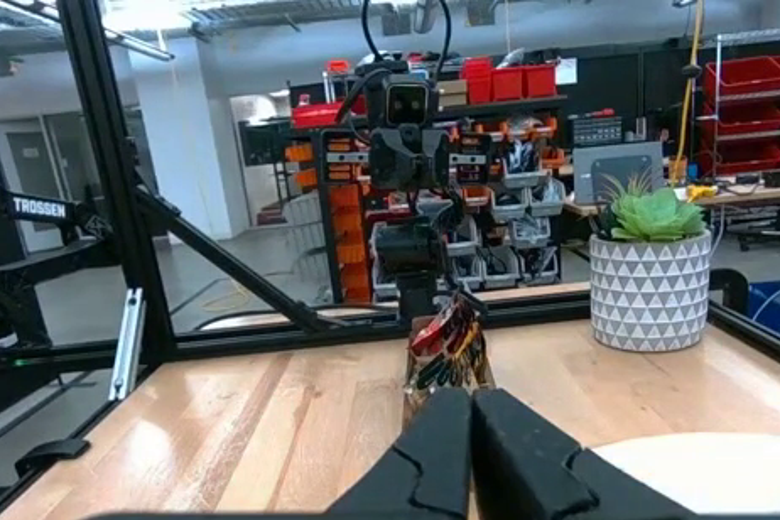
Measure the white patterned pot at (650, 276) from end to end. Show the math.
Actual size ≈ 12.1 cm
Edge pixels: (591, 293), (705, 290)
Apparent size = √((705 − 591)² + (293 − 290)²) = 114 px
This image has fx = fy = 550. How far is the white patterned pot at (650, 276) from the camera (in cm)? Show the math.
Distance from the camera = focal length × actual size / apparent size = 550 × 12.1 / 114 = 58.4 cm
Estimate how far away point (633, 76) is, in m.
4.163
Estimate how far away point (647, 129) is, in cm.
400.7
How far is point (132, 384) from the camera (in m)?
0.673
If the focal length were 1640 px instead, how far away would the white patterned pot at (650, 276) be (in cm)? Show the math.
Distance from the camera = focal length × actual size / apparent size = 1640 × 12.1 / 114 = 174.1 cm
